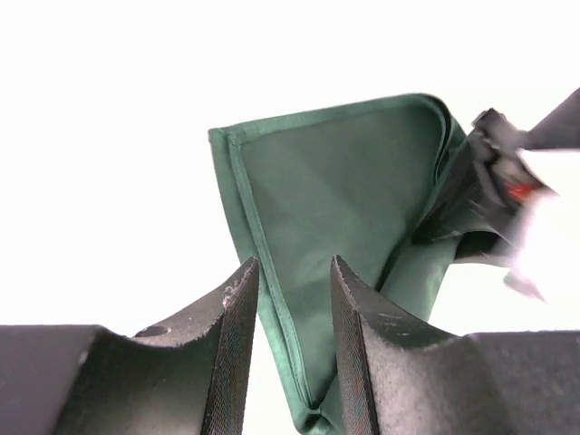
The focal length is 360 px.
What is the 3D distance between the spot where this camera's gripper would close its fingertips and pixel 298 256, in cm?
7.9

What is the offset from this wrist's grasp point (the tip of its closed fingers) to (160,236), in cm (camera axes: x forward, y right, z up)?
(4.2, -7.1, 0.9)

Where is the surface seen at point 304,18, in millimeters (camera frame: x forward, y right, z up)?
(230, 6, 131)

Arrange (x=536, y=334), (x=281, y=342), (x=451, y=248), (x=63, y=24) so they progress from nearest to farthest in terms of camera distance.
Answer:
(x=536, y=334)
(x=63, y=24)
(x=281, y=342)
(x=451, y=248)

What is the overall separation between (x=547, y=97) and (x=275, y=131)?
0.987ft

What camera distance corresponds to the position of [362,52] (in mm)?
251

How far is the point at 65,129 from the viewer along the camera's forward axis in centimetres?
17.3

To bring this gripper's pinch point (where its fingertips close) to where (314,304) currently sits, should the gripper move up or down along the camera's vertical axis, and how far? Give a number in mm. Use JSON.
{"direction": "down", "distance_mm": 36}

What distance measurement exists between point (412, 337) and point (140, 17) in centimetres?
20.5

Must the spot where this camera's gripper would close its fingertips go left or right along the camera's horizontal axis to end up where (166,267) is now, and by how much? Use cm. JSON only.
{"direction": "left", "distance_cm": 6.8}

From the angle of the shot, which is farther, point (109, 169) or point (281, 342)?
point (281, 342)

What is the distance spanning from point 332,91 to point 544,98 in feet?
0.814

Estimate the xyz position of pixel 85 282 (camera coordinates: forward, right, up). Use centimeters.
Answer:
(17.6, -10.5, -3.2)

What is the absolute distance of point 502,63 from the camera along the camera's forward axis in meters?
0.319

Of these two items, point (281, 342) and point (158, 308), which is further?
point (281, 342)

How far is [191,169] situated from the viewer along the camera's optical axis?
0.653 feet

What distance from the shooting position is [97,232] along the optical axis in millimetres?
178

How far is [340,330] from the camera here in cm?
11.5

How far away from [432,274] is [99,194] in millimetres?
208

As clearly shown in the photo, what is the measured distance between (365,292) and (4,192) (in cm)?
16.9

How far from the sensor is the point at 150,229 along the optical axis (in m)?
0.190

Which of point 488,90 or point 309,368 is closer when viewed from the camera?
point 309,368

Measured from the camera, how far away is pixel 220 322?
83 millimetres

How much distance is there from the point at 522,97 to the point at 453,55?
95 mm

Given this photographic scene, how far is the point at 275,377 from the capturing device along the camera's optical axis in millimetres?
220

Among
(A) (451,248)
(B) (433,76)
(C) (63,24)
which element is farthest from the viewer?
(B) (433,76)

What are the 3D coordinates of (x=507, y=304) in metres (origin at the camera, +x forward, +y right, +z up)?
(0.320, 0.194, -0.078)
